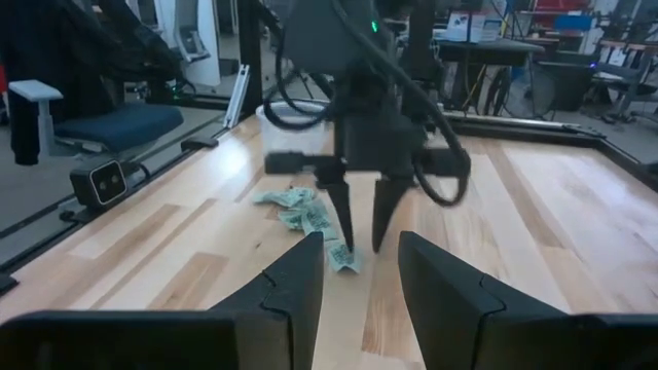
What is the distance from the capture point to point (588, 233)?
389mm

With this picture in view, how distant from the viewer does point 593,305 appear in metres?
0.290

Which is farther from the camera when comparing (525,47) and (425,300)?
(525,47)

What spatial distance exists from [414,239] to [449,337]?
0.102 ft

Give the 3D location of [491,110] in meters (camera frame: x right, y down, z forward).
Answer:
(0.721, -0.344, 1.478)

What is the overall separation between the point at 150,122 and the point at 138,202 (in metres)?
1.241

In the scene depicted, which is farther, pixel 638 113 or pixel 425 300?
pixel 638 113

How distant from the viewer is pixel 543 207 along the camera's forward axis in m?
0.441

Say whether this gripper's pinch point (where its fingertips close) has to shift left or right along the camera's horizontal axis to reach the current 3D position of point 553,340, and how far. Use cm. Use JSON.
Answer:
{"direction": "right", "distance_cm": 1.8}

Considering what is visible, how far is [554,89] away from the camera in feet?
11.147

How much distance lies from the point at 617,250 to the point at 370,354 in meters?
0.317

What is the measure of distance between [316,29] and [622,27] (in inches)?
171.56

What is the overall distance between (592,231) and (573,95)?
3.891m

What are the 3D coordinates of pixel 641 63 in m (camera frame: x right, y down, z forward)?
(3.028, -1.213, 3.219)

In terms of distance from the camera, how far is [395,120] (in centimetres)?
24.7

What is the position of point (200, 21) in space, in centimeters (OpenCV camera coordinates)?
(-133.0, -171.5, 340.2)

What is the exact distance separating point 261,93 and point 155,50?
27.0 centimetres

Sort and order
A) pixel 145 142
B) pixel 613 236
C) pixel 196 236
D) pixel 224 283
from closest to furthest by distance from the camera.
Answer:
1. pixel 224 283
2. pixel 196 236
3. pixel 613 236
4. pixel 145 142

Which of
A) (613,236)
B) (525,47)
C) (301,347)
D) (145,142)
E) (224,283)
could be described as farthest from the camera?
(145,142)

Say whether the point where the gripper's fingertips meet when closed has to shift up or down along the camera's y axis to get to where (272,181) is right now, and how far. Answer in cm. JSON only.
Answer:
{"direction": "up", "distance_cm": 2.7}

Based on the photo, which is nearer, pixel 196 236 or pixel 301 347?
pixel 301 347

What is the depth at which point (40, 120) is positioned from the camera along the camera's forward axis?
1191mm

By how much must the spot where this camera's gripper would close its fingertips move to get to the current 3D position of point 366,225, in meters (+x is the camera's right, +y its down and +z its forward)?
(0.031, 0.025, 0.277)

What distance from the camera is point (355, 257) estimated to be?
0.334 meters

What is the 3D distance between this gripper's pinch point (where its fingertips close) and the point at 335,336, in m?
0.171

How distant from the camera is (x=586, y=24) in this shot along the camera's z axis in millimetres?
3242

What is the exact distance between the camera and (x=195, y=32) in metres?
3.396
